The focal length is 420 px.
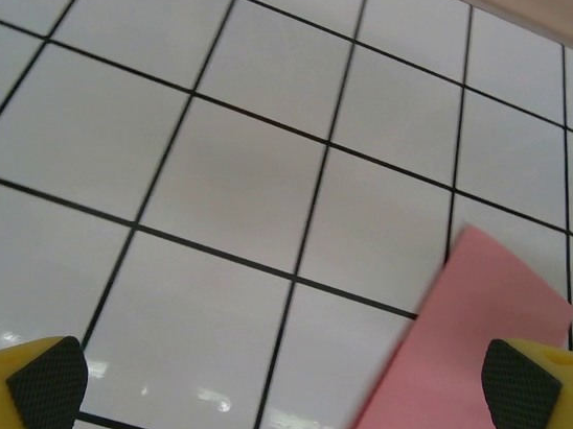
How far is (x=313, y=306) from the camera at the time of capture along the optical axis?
251 mm

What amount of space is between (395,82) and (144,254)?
0.750ft

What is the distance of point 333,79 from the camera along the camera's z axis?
31.1 cm

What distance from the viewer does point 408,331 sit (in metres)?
0.261

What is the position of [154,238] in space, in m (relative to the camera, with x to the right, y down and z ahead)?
(-0.077, 0.014, 0.240)

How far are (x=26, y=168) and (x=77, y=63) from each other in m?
0.079

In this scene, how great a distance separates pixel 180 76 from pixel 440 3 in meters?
0.250

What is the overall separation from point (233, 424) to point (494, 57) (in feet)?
1.175

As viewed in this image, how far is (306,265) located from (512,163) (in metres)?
0.195

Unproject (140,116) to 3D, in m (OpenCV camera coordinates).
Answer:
(-0.094, -0.063, 0.263)

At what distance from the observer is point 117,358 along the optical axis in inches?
8.46

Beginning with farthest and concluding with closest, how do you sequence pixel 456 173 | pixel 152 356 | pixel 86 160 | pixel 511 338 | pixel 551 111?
1. pixel 551 111
2. pixel 456 173
3. pixel 511 338
4. pixel 86 160
5. pixel 152 356

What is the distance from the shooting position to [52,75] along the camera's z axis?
0.841 ft

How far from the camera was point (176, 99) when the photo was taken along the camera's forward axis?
0.273 metres

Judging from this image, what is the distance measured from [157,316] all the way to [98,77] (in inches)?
6.25

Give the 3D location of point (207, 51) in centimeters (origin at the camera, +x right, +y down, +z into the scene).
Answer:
(-5.6, -11.7, 29.1)

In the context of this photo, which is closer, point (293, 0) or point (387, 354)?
point (387, 354)

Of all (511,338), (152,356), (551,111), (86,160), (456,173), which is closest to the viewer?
(152,356)

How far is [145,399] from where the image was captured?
21.2 centimetres

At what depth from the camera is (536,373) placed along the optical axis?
0.077m

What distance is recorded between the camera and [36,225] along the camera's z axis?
0.225 meters

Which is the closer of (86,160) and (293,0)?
(86,160)

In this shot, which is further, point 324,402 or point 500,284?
point 500,284
